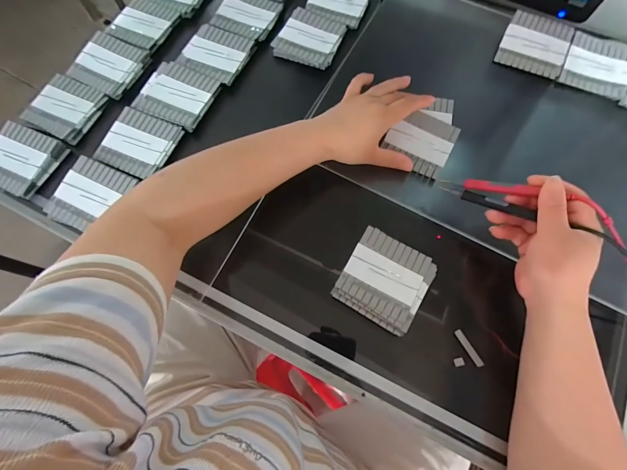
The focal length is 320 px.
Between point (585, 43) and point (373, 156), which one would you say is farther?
point (585, 43)

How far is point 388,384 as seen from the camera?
31.6 centimetres

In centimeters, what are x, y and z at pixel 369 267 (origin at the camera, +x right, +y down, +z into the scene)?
(5.9, 3.4, 33.9)

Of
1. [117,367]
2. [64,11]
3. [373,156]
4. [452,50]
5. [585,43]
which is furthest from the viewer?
[64,11]

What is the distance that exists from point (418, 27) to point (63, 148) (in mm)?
511

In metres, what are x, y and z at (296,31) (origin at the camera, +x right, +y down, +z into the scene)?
(-0.023, -0.275, 0.432)

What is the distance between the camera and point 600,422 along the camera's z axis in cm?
24.7

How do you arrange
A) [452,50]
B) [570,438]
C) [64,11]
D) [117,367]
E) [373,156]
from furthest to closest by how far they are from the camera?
[64,11], [452,50], [373,156], [570,438], [117,367]

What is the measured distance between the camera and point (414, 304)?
32.4cm

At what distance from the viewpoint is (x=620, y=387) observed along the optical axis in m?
0.31

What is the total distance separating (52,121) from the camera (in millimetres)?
383

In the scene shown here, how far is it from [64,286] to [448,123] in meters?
0.41

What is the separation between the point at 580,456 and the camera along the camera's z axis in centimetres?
24.1

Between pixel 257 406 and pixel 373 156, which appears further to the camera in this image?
pixel 373 156

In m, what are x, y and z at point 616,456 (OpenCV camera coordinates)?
(0.225, 0.165, 0.237)

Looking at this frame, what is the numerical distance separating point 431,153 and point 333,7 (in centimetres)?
25.7

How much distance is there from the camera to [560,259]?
26.6cm

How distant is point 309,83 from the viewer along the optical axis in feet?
1.54

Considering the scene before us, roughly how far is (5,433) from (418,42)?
0.60 metres

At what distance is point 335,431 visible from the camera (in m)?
0.46

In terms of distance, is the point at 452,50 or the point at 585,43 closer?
the point at 585,43

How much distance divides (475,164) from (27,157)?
2.146ft
